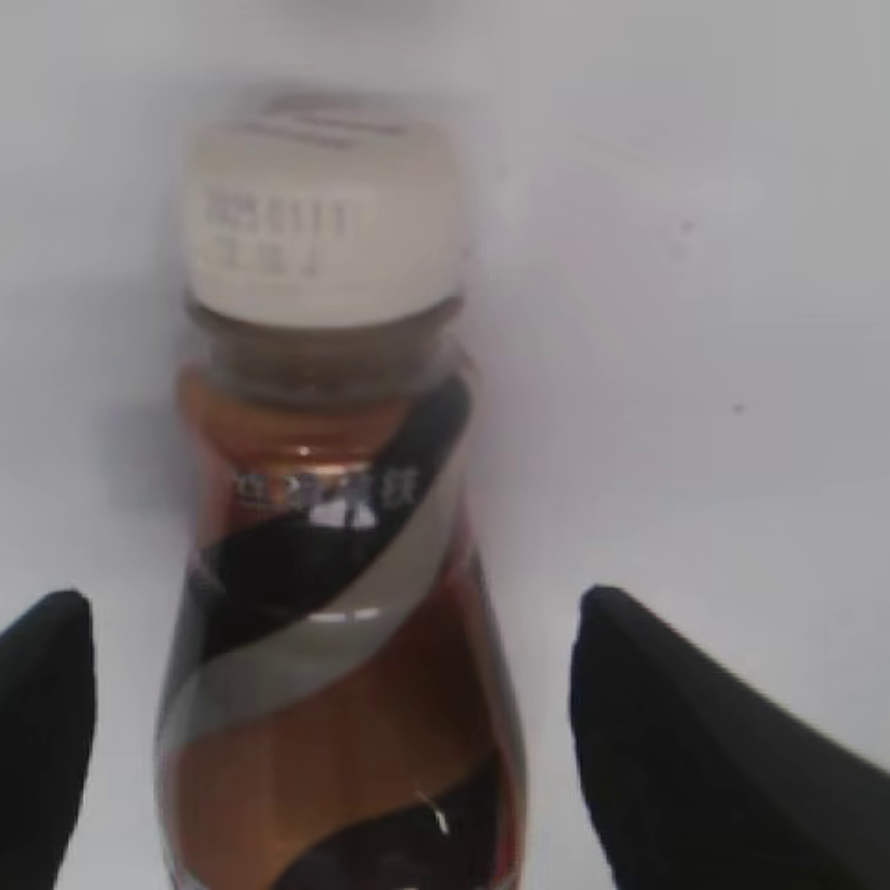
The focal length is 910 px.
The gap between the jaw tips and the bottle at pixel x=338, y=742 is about 13 mm.
